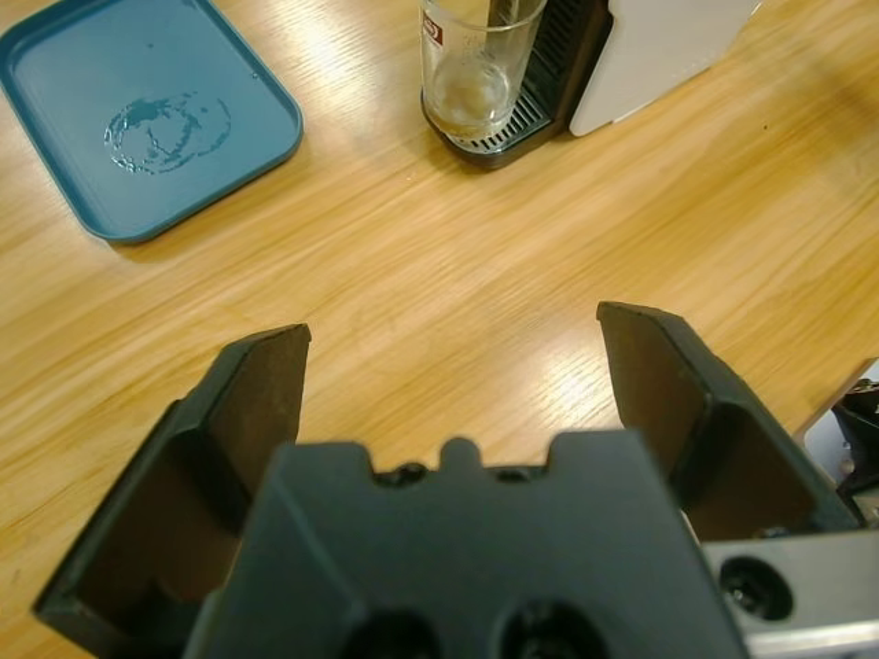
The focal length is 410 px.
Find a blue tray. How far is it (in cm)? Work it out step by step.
Position in the image: (151, 110)
Opposite edges: (41, 156), (242, 39)
Size in pixels = sqrt((242 - 41)^2 + (156 - 39)^2) = 233 px
Physical size: about 17.1 cm
Distance from the camera = focal length * physical size / size in pixels = 410 * 17.1 / 233 = 30.1 cm
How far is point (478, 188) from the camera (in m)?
0.312
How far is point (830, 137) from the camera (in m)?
0.352
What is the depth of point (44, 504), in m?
0.239
